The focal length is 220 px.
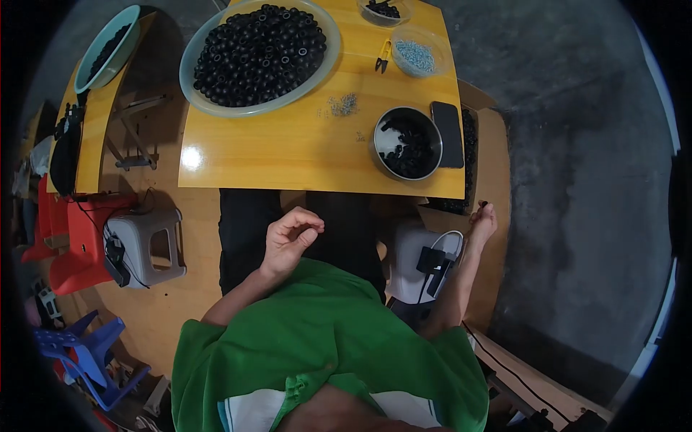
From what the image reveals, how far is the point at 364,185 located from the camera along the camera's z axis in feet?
1.30

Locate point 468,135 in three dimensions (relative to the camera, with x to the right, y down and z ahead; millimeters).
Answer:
(486, -285, 770)

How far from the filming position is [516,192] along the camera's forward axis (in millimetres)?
1002

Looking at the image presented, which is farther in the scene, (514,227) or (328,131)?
(514,227)

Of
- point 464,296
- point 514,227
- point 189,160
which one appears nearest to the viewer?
point 189,160

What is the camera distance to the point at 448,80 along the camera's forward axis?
42.2cm

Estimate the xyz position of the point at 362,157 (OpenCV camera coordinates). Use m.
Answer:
(0.025, -0.088, 0.395)

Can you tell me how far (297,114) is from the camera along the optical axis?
373 millimetres

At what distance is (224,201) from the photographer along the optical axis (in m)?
0.48

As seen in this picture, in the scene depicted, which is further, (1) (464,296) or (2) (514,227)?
(2) (514,227)

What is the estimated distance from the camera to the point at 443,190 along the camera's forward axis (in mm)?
431

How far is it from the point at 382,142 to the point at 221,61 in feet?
1.11

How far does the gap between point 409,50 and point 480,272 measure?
1.29 m

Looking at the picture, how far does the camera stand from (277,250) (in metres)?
0.29

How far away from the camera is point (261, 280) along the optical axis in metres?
0.30

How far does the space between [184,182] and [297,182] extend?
227mm

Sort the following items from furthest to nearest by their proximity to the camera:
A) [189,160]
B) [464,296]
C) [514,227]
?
[514,227], [464,296], [189,160]

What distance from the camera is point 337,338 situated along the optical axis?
0.20 metres

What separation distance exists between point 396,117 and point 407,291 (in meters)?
0.52

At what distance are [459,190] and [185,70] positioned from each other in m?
0.60

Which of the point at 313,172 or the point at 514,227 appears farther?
the point at 514,227

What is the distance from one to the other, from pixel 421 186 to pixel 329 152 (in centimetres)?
18.9

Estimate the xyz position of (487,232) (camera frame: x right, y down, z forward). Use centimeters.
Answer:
(28.9, 5.5, 39.2)
